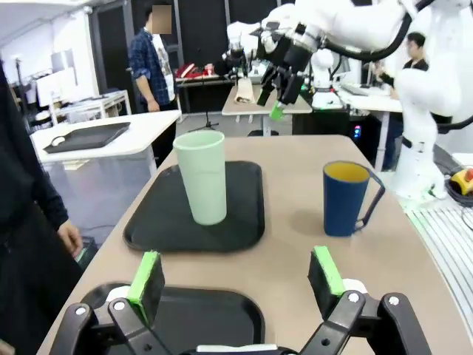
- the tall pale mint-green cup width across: 7.6 cm.
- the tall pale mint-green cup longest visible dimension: 17.5 cm.
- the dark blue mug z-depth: 39.3 cm.
